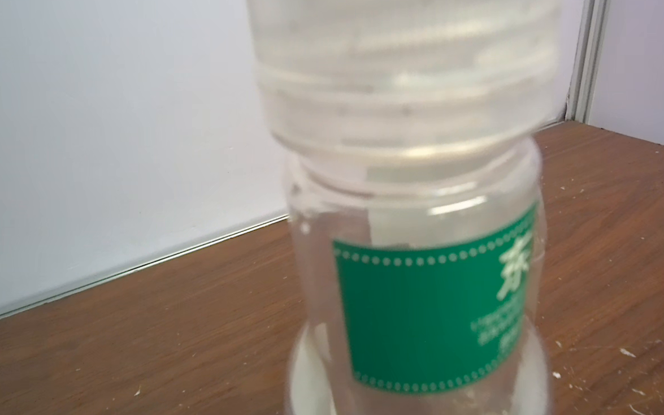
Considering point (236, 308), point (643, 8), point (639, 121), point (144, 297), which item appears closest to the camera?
point (236, 308)

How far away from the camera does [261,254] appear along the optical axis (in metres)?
0.425

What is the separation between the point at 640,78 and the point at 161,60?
0.670 metres

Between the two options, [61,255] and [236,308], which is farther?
[61,255]

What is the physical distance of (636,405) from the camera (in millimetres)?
215

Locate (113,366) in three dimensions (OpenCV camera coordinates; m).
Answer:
(-0.168, 0.116, 0.330)

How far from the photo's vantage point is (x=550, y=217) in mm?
393

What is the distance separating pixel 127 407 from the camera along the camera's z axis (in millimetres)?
294

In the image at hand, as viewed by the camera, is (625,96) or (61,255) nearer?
(61,255)

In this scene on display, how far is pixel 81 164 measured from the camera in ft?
1.367

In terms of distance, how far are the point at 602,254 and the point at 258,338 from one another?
0.324 metres

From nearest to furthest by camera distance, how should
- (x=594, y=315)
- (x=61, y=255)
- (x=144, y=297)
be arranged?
(x=594, y=315)
(x=144, y=297)
(x=61, y=255)

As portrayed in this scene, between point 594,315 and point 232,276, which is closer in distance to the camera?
point 594,315

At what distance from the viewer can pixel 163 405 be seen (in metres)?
0.288

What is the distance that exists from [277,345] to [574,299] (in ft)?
0.813

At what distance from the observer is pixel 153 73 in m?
0.408

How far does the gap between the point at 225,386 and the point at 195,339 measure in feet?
0.200

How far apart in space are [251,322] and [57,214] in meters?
0.233

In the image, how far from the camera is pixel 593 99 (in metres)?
0.614

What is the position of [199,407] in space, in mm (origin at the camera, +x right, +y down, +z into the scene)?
(-89, 129, 281)

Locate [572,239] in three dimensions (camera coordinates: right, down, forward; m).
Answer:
(0.248, 0.031, 0.357)

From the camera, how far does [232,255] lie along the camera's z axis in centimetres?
43.1

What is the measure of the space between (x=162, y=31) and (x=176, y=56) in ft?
0.075
